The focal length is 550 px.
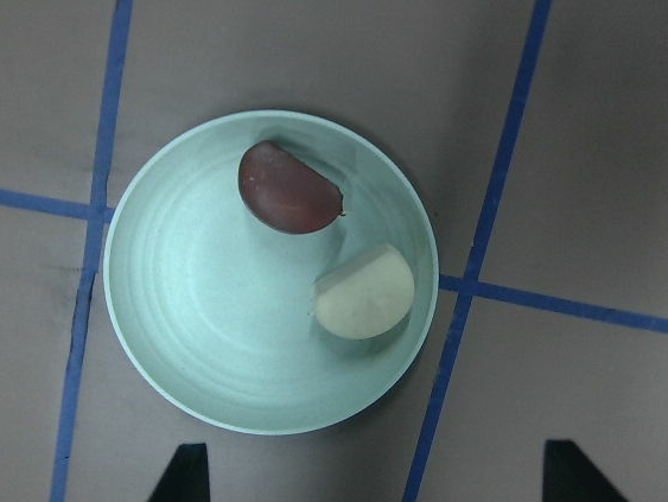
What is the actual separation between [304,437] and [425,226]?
0.17 m

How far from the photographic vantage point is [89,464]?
1.228 ft

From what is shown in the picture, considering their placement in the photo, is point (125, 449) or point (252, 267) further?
point (125, 449)

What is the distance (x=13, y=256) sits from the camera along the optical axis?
345 mm

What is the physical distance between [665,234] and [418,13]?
0.703 ft

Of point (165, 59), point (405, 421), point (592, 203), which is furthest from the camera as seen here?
point (405, 421)

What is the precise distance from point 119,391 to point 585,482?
31.7 cm

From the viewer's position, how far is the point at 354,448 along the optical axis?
0.38 m

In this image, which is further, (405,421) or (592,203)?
(405,421)

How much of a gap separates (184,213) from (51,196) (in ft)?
0.27

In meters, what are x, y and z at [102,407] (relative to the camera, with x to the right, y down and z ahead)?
(-0.155, 0.105, 0.367)

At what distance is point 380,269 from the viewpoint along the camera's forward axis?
0.32 meters

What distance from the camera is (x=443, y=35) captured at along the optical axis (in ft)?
1.09

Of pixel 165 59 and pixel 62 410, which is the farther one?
pixel 62 410

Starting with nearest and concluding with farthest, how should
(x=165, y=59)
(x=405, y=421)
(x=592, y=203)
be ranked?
(x=165, y=59), (x=592, y=203), (x=405, y=421)

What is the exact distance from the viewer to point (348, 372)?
1.177 feet

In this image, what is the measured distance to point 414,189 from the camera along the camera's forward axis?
348 millimetres

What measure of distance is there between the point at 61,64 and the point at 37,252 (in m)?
0.12

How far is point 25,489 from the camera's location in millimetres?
376

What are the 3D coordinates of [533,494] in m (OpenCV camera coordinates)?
(0.143, 0.175, 0.393)

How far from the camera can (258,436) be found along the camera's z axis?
375mm

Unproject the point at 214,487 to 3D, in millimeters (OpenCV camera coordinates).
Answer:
(-84, 165, 381)

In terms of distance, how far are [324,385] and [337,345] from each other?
0.03 metres
